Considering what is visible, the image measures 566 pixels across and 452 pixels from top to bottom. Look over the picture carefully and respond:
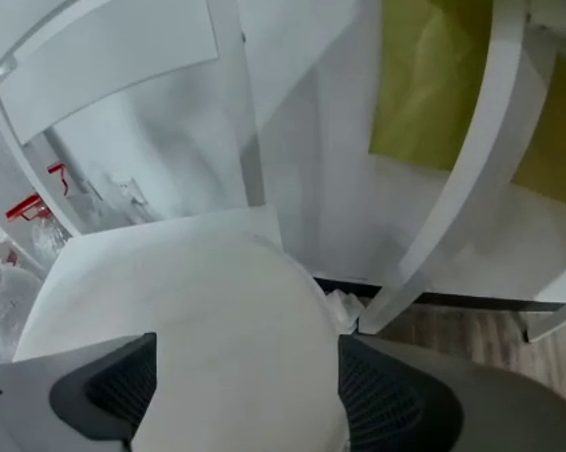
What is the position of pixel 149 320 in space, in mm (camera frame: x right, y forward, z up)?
(-152, 185, -109)

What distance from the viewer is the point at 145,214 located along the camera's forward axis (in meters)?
0.515

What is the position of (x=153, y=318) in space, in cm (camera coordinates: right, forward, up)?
(-14.7, 18.7, -10.7)

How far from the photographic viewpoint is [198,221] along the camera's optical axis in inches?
11.28

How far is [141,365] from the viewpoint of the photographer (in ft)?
0.177

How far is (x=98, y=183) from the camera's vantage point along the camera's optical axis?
16.99 inches

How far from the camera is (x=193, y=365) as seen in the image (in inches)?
6.34

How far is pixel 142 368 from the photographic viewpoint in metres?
0.054

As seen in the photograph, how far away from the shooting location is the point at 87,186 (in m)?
0.428

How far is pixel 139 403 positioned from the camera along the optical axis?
0.048 meters

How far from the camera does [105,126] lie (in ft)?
1.049
